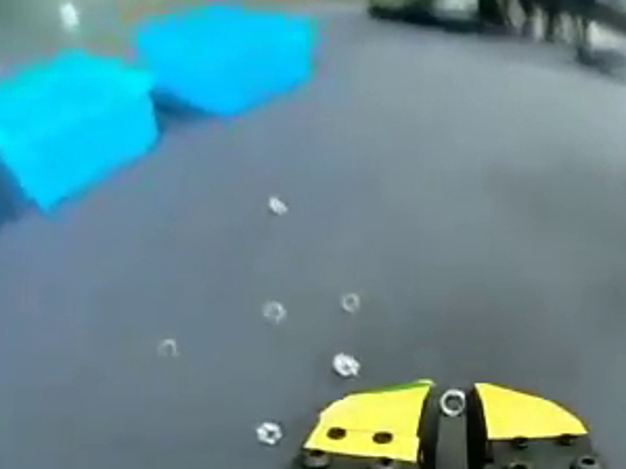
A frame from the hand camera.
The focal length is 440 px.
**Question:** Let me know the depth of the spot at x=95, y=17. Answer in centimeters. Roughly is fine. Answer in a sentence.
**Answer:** The depth of the spot at x=95, y=17 is 48 centimeters.

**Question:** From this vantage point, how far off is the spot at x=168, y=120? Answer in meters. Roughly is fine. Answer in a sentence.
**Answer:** The spot at x=168, y=120 appears at a camera distance of 0.36 meters.

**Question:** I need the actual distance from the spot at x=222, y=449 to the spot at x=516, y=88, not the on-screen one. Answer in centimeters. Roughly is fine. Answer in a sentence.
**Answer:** The vector from the spot at x=222, y=449 to the spot at x=516, y=88 has a length of 41 centimeters.

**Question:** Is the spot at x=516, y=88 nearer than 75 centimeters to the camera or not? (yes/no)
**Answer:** yes

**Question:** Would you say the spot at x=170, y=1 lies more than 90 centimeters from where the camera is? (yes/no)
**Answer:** no

